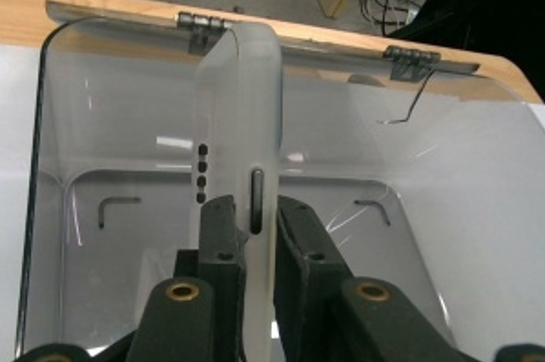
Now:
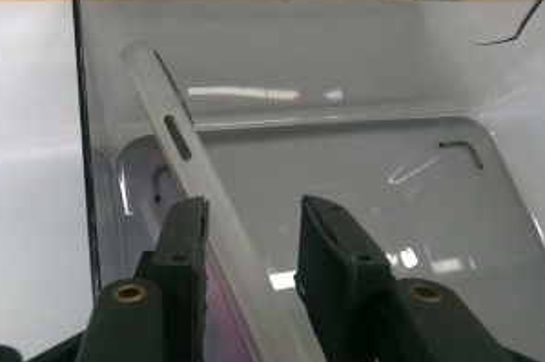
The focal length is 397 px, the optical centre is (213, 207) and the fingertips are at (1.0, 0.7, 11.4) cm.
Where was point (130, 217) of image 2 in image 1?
[73, 240]
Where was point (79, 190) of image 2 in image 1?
[23, 210]
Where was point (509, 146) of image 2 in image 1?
[412, 209]
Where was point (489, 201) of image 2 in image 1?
[394, 253]
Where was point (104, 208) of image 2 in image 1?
[50, 229]
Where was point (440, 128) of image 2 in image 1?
[358, 188]
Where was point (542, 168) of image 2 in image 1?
[438, 229]
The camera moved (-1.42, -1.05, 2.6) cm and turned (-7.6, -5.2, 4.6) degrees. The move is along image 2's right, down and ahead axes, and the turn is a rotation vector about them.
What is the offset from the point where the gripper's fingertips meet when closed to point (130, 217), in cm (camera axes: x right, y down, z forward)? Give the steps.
Same point in image 1: (73, 240)
Lens distortion: small
Without the rotation = (73, 240) rotated by (7.6, 5.2, -4.6) degrees = (114, 196)
Disparity in y = 196 - 217 = -21 px
Pixels from centre = 196 - 207 = -11 px
Depth = (focal length * move down - pixels from centre * move ahead) / disparity = (397 * (-1.05) - (-11) * 2.6) / (-21) = (-416.85 - (-28.6)) / (-21) = -388.25 / (-21) = 18.5 cm
Right of the camera = (x - centre x) * depth / focal length = (130 - 213) * 18.5 / 397 = -3.9 cm
Down from the camera = (y - centre y) * depth / focal length = (217 - 207) * 18.5 / 397 = 0.5 cm
From the fingertips = (right, down, depth) - fingertips = (-3.9, 0.5, 18.5) - (1.0, 0.7, 11.4) = (-4.9, -0.2, 7.1) cm
Is that point where the fingertips would close? no
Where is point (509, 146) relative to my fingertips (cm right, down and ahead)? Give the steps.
Same point in image 1: (412, 209)
Lens distortion: small
Without the rotation = (412, 209) rotated by (7.6, 5.2, -4.6) degrees = (459, 136)
Disparity in x = 459 - 509 = -50 px
Pixels from centre = 459 - 213 = 246 px
Depth = (focal length * move right - pixels from centre * move ahead) / disparity = (397 * (-1.42) - 246 * 2.6) / (-50) = (-563.74 - 639.6) / (-50) = -1203.34 / (-50) = 24.1 cm
Right of the camera ≈ 18.2 cm
Down from the camera ≈ -3.8 cm
From the fingertips = (right, down, depth) - fingertips = (18.2, -3.8, 24.1) - (1.0, 0.7, 11.4) = (17.2, -4.5, 12.7) cm
Is that point where the fingertips would close? no
